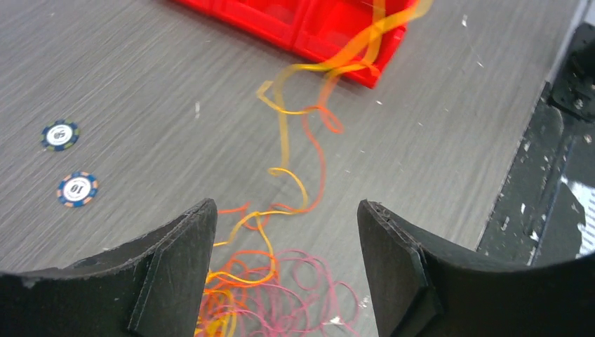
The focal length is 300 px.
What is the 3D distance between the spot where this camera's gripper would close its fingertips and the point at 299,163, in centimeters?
22.1

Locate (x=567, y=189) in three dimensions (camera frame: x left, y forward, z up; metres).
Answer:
(-0.349, 0.387, -0.026)

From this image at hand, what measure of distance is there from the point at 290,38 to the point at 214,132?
6.13 inches

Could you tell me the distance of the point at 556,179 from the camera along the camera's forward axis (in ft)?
1.29

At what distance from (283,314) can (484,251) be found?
0.24 m

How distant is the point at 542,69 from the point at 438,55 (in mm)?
167

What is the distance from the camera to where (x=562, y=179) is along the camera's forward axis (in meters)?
0.39

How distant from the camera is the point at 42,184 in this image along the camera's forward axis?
0.33 meters

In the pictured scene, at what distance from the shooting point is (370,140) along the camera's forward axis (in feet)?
1.28

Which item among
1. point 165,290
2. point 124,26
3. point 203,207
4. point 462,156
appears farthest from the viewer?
point 124,26

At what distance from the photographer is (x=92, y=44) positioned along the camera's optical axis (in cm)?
40.5

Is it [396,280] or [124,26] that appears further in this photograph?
[124,26]

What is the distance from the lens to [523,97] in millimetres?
443

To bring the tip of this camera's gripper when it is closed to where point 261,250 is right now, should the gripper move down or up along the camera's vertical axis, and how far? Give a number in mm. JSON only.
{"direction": "down", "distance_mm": 70}

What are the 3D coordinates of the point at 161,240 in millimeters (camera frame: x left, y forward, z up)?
(42, 92, -22)

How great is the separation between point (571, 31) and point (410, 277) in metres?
0.65

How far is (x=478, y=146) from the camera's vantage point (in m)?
0.40

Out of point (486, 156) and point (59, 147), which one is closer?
point (59, 147)

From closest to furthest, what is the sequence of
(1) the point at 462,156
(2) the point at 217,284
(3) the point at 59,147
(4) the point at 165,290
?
(4) the point at 165,290, (2) the point at 217,284, (3) the point at 59,147, (1) the point at 462,156

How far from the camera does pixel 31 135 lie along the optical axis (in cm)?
34.9

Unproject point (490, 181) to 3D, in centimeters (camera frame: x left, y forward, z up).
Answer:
(-24.7, 38.5, -1.6)

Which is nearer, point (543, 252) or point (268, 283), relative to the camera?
point (268, 283)

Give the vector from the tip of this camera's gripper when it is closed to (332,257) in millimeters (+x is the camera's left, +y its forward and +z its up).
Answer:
(-41, 182, -78)

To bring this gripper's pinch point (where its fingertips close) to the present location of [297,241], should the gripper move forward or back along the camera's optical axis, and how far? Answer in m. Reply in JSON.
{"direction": "forward", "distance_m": 0.185}

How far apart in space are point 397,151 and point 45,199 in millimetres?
409

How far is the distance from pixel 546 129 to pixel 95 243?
58.9 cm

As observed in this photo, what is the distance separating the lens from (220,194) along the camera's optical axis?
1.134ft
